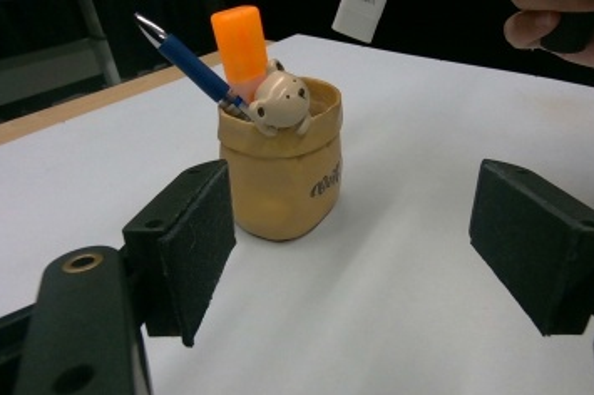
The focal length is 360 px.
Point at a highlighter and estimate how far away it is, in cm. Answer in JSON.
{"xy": [238, 29], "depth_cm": 19.3}
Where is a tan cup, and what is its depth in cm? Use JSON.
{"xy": [286, 164], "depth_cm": 19.9}
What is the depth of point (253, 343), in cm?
17.7
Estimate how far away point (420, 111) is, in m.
0.386
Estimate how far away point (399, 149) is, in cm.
32.4
